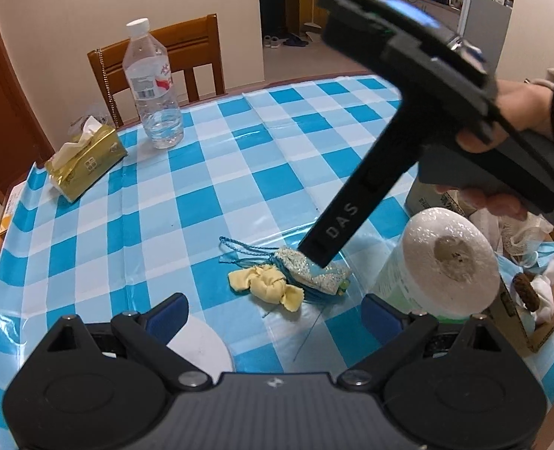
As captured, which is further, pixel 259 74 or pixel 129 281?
pixel 259 74

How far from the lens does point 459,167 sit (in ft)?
0.457

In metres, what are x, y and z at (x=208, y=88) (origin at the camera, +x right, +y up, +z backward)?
(-0.524, 1.061, -1.930)

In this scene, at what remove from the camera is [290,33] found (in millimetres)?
3146

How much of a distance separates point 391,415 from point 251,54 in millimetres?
2263

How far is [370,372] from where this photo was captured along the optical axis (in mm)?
62

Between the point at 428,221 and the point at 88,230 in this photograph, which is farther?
the point at 88,230

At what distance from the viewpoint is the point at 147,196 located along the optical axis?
0.378 meters

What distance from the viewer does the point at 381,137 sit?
120 millimetres

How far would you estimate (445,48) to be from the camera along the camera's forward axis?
82 millimetres

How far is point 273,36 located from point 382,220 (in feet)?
11.914

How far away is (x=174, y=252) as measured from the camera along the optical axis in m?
0.321

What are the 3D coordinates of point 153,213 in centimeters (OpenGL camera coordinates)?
(-16.9, 1.6, -35.8)

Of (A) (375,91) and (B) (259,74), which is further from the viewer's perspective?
(B) (259,74)

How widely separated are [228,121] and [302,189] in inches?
8.52

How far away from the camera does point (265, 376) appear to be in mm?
61

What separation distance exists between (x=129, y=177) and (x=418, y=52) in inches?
17.23
